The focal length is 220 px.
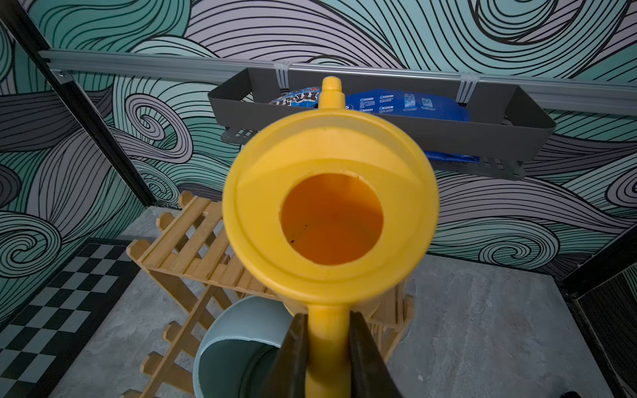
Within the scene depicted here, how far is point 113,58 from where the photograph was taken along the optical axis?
0.440 metres

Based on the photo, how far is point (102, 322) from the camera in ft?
1.498

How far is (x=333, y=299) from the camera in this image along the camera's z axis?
0.246 feet

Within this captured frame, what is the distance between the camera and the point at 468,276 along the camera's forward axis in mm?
520

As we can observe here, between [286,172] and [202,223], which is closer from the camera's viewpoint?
[286,172]

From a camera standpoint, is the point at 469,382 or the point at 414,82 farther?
the point at 469,382

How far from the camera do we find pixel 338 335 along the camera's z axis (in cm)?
7.8

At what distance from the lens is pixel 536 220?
0.467 metres

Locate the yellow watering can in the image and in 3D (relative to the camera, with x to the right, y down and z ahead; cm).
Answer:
(331, 148), at (0.3, -2.1, 10.5)

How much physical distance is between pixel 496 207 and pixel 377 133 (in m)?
0.501

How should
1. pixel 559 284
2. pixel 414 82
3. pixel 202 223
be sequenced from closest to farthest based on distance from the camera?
pixel 202 223
pixel 414 82
pixel 559 284

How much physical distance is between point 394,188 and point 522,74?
384 millimetres

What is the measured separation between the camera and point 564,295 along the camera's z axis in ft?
1.655

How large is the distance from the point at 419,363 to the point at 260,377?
0.280 meters

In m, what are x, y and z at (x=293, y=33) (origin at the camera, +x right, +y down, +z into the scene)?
(-0.050, -0.248, 0.365)

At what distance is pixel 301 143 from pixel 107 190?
2.616ft

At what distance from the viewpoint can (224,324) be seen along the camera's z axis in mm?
245

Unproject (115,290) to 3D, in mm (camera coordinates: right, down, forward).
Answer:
(-453, 190, 485)
